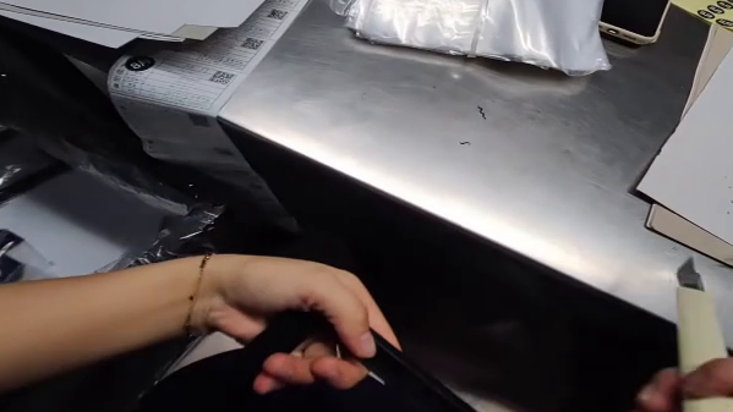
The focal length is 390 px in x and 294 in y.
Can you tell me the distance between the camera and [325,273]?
7.99 inches

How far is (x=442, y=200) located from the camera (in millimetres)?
247

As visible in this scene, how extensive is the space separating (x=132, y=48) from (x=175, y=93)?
2.42 inches

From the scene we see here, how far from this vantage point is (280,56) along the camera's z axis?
0.924 feet

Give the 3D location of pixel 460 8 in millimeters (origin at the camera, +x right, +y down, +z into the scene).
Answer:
(78, -216, 279)

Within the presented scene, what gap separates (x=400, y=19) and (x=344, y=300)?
27.5cm

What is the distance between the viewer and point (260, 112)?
260mm

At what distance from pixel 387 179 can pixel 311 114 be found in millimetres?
84

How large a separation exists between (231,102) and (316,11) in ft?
0.487

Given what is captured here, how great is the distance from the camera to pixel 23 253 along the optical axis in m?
0.587

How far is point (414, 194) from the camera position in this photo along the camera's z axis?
247 mm

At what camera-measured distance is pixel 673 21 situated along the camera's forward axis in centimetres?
35.1

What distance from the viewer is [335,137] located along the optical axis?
258mm

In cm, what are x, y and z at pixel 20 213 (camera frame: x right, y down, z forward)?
(-52.0, 1.0, 60.7)

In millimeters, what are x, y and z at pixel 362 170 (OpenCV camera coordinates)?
(-3, -31, 250)

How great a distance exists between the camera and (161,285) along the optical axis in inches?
8.37
